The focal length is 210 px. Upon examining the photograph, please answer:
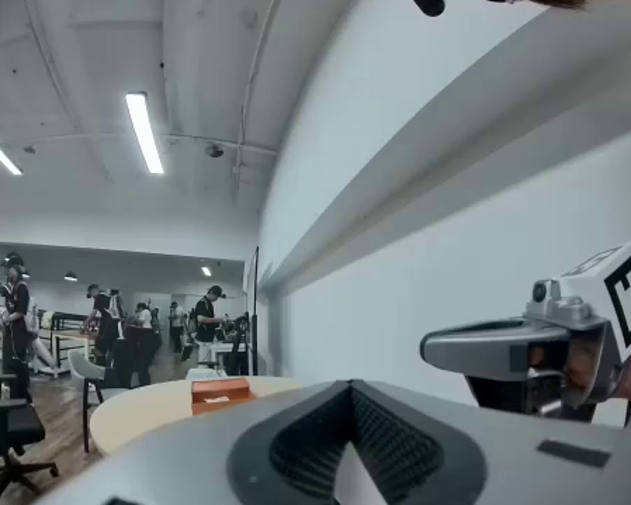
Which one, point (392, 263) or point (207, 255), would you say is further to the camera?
point (207, 255)

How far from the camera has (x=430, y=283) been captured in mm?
498

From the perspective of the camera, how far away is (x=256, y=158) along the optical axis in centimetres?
275.8

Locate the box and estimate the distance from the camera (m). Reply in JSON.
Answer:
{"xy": [224, 395], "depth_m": 0.776}

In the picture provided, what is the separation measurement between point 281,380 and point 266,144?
2552mm

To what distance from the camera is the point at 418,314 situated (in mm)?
521

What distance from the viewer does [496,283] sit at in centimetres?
33.6

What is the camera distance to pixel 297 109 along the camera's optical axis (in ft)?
6.140

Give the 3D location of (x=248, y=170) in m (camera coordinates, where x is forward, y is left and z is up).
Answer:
(2.967, 0.969, 1.165)

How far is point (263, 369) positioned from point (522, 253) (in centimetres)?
349.0

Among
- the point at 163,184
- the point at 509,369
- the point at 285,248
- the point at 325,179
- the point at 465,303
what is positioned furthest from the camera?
the point at 163,184

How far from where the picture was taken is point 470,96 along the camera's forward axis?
0.309 m

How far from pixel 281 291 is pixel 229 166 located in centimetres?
217.6

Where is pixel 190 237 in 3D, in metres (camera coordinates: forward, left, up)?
(3.553, 2.191, 0.304)

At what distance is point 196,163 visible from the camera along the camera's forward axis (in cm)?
300.3

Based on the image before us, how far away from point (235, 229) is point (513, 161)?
4.028 meters

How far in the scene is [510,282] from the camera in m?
0.307

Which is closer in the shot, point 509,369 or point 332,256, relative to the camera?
point 509,369
